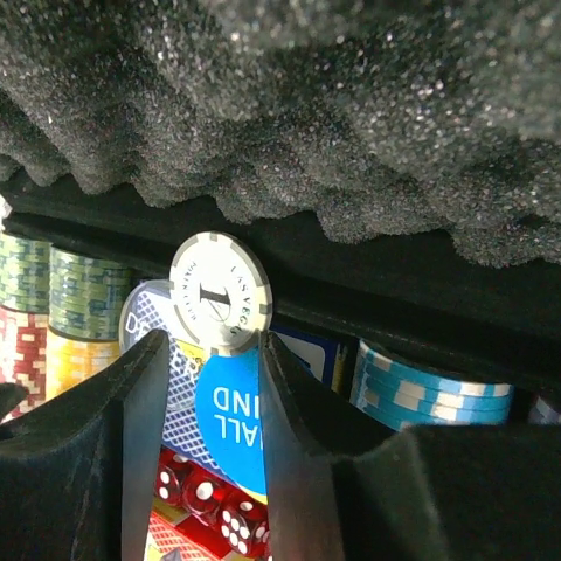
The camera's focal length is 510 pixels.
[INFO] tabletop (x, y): no tabletop in this image
